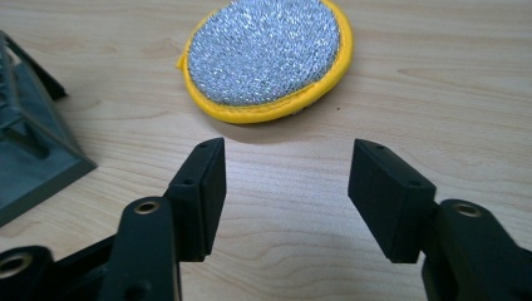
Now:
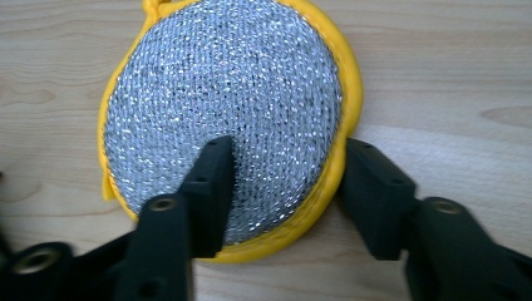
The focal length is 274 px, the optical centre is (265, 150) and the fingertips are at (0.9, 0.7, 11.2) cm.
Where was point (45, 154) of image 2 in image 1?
[104, 84]
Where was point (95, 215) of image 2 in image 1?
[142, 118]
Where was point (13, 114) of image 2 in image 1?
[80, 59]
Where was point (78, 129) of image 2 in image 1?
[133, 70]
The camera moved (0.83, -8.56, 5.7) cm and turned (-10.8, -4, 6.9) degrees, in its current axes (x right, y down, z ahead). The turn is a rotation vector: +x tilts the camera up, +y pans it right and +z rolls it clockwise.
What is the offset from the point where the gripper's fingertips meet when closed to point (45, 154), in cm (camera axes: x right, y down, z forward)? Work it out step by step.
In image 1: (104, 84)
Lens distortion: small
With the camera's turn undone = (104, 84) rotated by (10.8, 4, -6.9) degrees = (111, 50)
Parallax in y = 50 − 154 = -104 px
Pixels from centre = 50 − 150 = -100 px
Depth = (focal length × move down − pixels from centre × move ahead) / parallax = (274 × (-8.56) − (-100) × 5.7) / (-104) = (-2345.44 − (-570)) / (-104) = -1775.44 / (-104) = 17.1 cm
Right of the camera ≈ -13.9 cm
Down from the camera ≈ 0.3 cm
Offset = (right, down, depth) − fingertips = (-13.9, 0.3, 17.1) − (0.9, 0.7, 11.2) = (-14.8, -0.4, 5.9) cm
Between the fingers? no
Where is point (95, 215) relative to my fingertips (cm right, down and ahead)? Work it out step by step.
In image 1: (142, 118)
Lens distortion: small
With the camera's turn undone = (142, 118) rotated by (10.8, 4, -6.9) degrees = (154, 80)
Parallax in y = 80 − 215 = -135 px
Pixels from centre = 80 − 150 = -70 px
Depth = (focal length × move down − pixels from centre × move ahead) / parallax = (274 × (-8.56) − (-70) × 5.7) / (-135) = (-2345.44 − (-399)) / (-135) = -1946.44 / (-135) = 14.4 cm
Right of the camera = (x − centre x) × depth / focal length = (95 − 265) × 14.4 / 274 = -8.9 cm
Down from the camera = (y − centre y) × depth / focal length = (215 − 150) × 14.4 / 274 = 3.4 cm
Offset = (right, down, depth) − fingertips = (-8.9, 3.4, 14.4) − (0.9, 0.7, 11.2) = (-9.8, 2.7, 3.2) cm
Between the fingers? no
